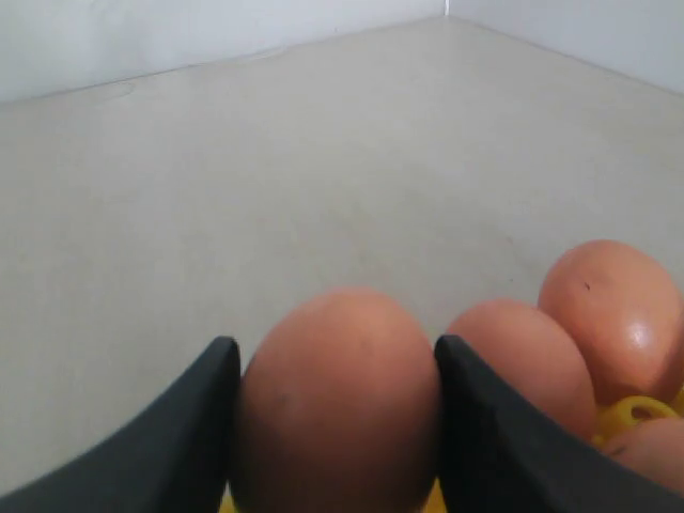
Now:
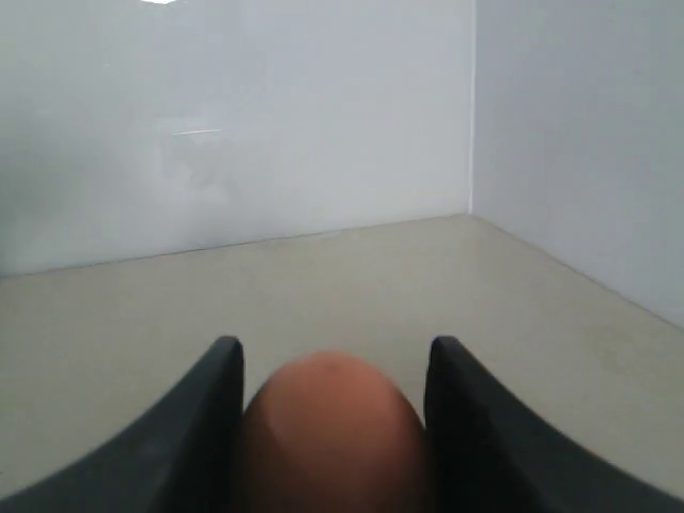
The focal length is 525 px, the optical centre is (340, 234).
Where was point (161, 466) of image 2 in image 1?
on the gripper
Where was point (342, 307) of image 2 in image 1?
[300, 136]
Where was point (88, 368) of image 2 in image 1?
out of view
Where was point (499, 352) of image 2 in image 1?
[519, 170]
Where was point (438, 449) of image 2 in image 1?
on the gripper
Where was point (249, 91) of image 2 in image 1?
out of view
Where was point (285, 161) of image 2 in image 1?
out of view
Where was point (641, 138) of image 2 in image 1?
out of view
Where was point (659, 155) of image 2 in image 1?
out of view
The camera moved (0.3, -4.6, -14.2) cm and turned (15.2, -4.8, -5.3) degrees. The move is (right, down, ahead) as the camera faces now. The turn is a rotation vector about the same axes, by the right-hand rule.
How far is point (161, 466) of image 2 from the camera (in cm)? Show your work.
Match in image 1: it moves with the camera, so can't triangulate
Estimated depth ≈ 7.0 cm
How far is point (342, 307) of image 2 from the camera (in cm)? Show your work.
Match in image 1: (300, 136)
Lens distortion: small
Corrected for the turn = (300, 136) rotated by (-15.2, 4.8, 5.3) degrees = (347, 275)
Shift in y = 275 - 307 = -32 px
Pixels from centre = 275 - 234 = 41 px
Depth = (focal length × move down - pixels from centre × move ahead) / shift = (525 × (-4.6) - 41 × (-14.2)) / (-32) = (-2415 - (-582.2)) / (-32) = -1832.8 / (-32) = 57.3 cm
